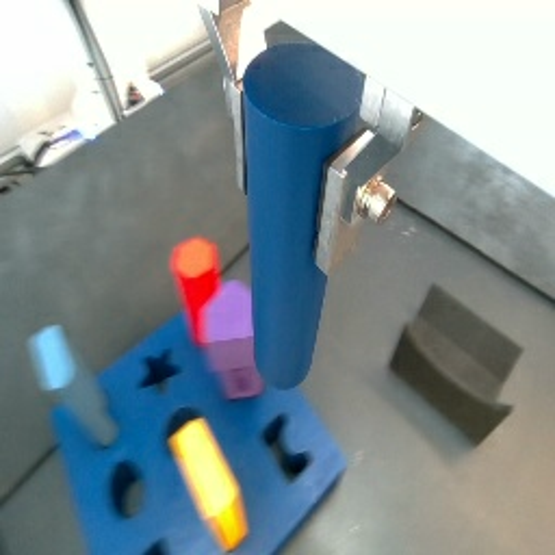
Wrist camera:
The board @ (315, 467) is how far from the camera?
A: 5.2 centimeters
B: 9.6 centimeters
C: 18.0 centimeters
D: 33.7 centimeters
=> D
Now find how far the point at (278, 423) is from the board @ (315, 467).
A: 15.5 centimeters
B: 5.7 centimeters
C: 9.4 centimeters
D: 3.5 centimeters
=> B
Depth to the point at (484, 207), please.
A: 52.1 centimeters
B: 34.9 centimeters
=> A
